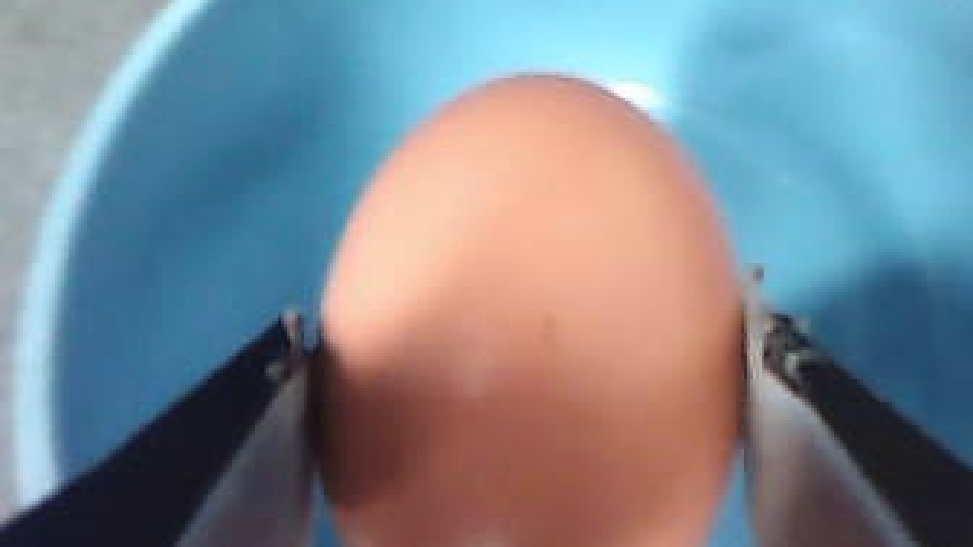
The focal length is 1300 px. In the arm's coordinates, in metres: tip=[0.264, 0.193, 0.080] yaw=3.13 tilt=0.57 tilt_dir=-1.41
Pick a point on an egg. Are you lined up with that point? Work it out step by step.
Egg: at (528, 377)
Going straight down, the gripper lands at: (543, 410)
Offset right in the image: about 0.000 m
Offset up in the image: about 0.003 m
Image right, in the arm's axes = (cos(yaw), sin(yaw)) = (cos(3.13), sin(3.13)) = (-1.000, 0.012)
Image up, in the arm's axes = (-sin(yaw), cos(yaw)) = (-0.012, -1.000)
Move = offset right * image right + offset up * image up = 0.000 * (-1.000, 0.012) + 0.003 * (-0.012, -1.000) = (0.000, -0.003) m
Target = tip + move = (0.264, 0.193) + (0.000, -0.003) = (0.264, 0.190) m
Length of the move = sqrt(0.000^2 + (-0.003)^2) = 0.003 m
Lined up (within 0.02 m)? 0.003 < 0.02, so yes
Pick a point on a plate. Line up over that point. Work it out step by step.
Plate: at (948, 160)
Going straight down, the gripper lands at: (543, 410)
Offset right in the image: about 0.046 m
Offset up in the image: about 0.029 m
Image right, in the arm's axes = (cos(yaw), sin(yaw)) = (cos(3.13), sin(3.13)) = (-1.000, 0.012)
Image up, in the arm's axes = (-sin(yaw), cos(yaw)) = (-0.012, -1.000)
Move = offset right * image right + offset up * image up = 0.046 * (-1.000, 0.012) + 0.029 * (-0.012, -1.000) = (-0.046, -0.028) m
Target = tip + move = (0.264, 0.193) + (-0.046, -0.028) = (0.218, 0.165) m
Length of the move = sqrt((-0.046)^2 + (-0.028)^2) = 0.054 m
Lined up before moving (within 0.02 m)? 0.054 >= 0.02, so no
